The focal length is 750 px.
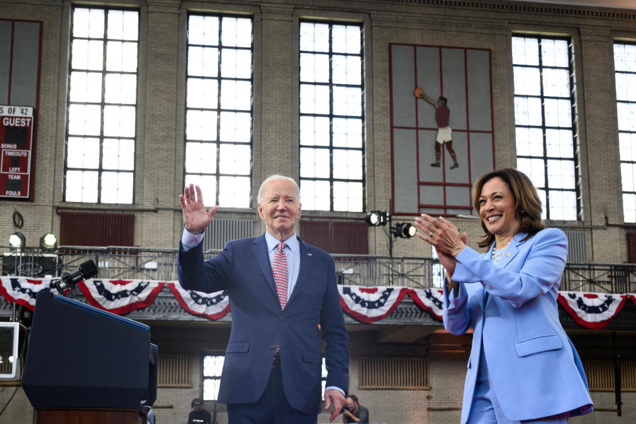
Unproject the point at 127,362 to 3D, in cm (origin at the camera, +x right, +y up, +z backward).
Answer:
(-82, -65, -323)

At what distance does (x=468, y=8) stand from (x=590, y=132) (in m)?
5.15

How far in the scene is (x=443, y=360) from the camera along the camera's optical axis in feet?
64.7

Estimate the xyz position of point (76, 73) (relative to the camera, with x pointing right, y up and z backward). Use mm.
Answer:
(-6684, 3842, -20688)

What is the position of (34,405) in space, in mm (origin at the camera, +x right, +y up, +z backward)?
(-1198, -815, -3154)

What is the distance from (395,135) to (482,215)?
1823cm

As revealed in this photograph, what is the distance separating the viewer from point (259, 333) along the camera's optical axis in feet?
11.5

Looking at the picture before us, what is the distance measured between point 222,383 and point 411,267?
16.2 metres

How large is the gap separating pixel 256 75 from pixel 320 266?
58.7ft

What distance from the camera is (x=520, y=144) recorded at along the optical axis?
72.7 ft

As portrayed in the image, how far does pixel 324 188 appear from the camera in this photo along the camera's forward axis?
68.7 ft

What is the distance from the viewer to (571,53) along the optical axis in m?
22.7

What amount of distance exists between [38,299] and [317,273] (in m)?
1.35

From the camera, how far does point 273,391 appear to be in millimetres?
3436

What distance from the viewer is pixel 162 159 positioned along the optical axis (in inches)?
795

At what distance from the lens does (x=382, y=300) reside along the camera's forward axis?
16.0 m

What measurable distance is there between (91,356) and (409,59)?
19.6 meters

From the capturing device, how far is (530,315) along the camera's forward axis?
116 inches
